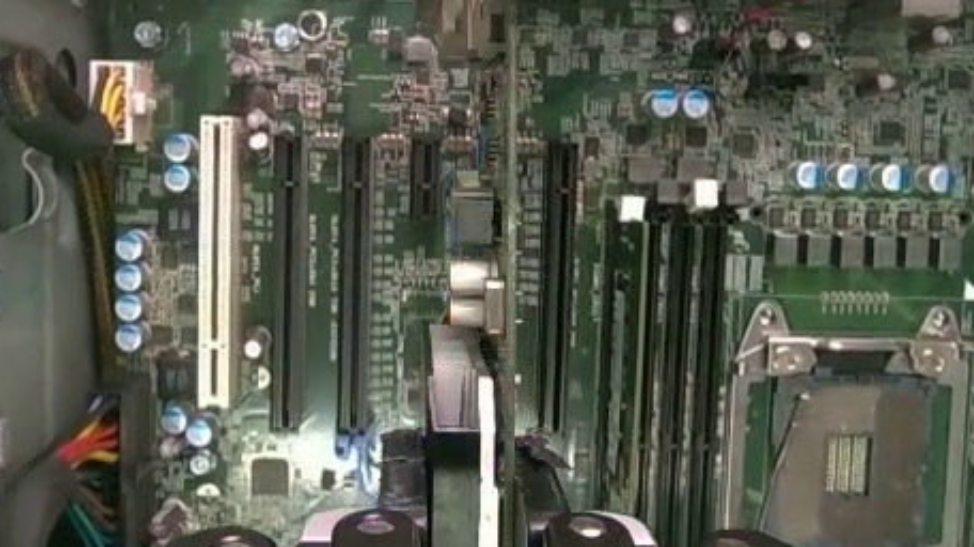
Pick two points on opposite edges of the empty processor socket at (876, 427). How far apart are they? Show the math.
Physical size ~ 7.6 cm
Edge pixels: (730, 422), (965, 431)
Size in the image = sqrt((965 - 730)**2 + (431 - 422)**2) = 235 px
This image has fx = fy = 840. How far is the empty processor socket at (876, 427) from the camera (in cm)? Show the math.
Depth = focal length * physical size / size in the image = 840 * 7.6 / 235 = 27.2 cm
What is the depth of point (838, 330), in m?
0.263
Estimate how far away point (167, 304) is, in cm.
25.7
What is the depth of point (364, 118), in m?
0.257
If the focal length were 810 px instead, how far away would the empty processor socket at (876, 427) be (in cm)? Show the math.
Depth = focal length * physical size / size in the image = 810 * 7.6 / 235 = 26.2 cm
